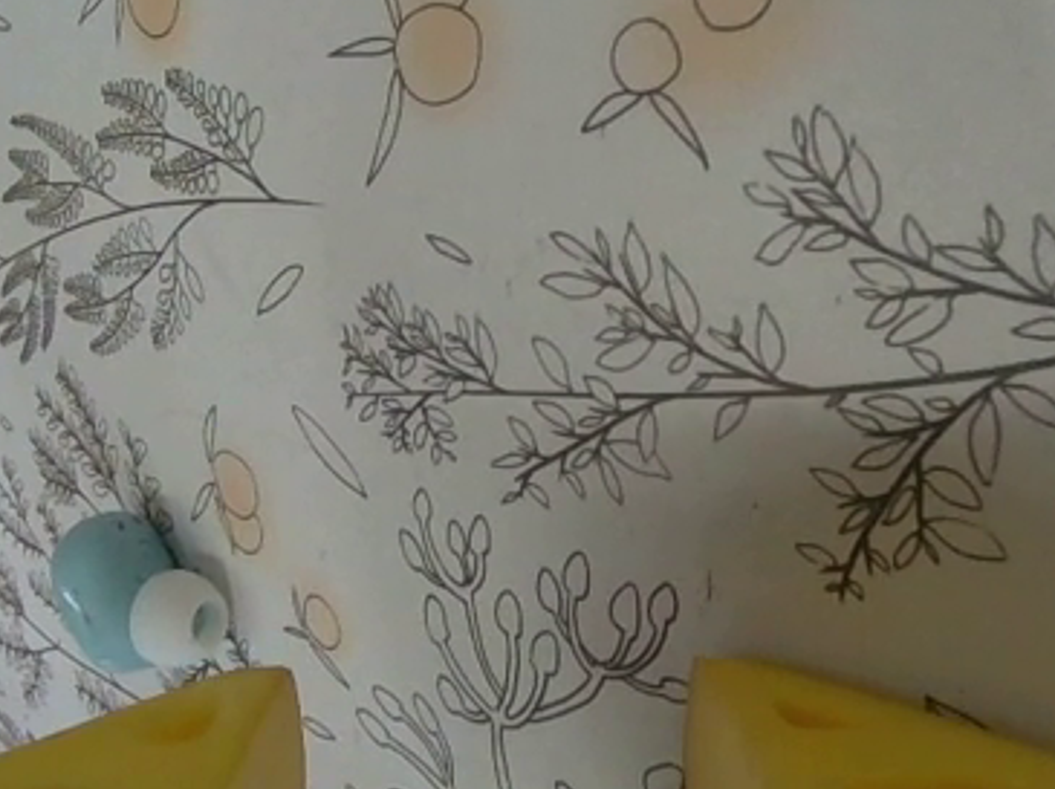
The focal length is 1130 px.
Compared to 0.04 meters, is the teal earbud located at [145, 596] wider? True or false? false
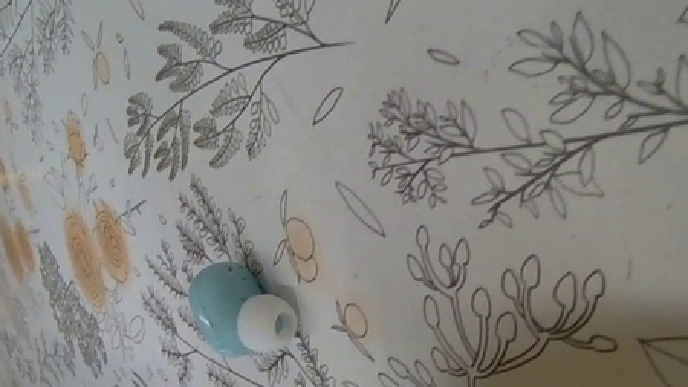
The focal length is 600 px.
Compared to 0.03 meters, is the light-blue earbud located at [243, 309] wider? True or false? false
